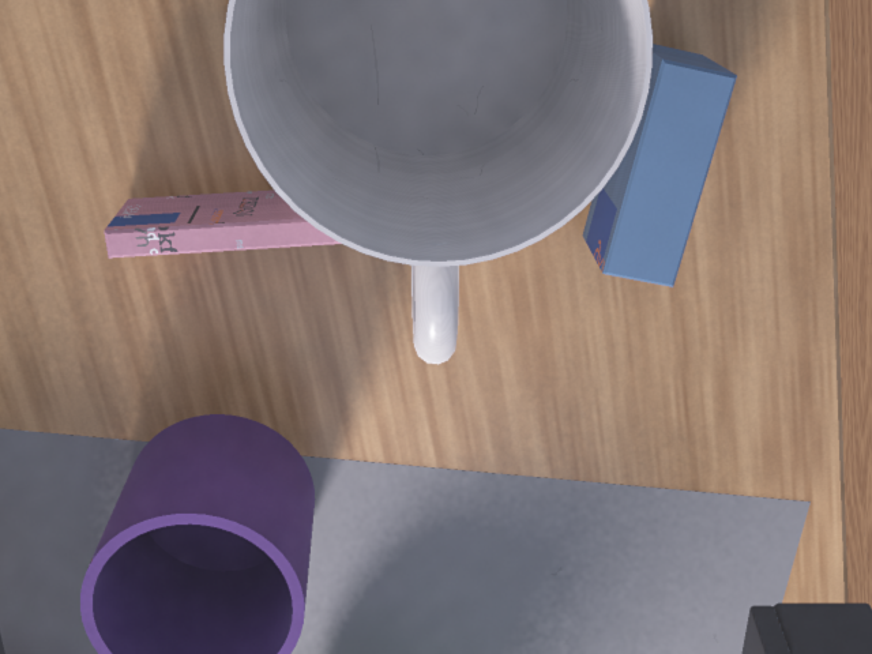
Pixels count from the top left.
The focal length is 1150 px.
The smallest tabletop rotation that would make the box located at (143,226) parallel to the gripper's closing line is 3°.
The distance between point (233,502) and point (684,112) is 150 millimeters.
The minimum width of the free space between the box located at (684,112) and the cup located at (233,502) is 106 millimeters.
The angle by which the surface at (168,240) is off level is 0°.
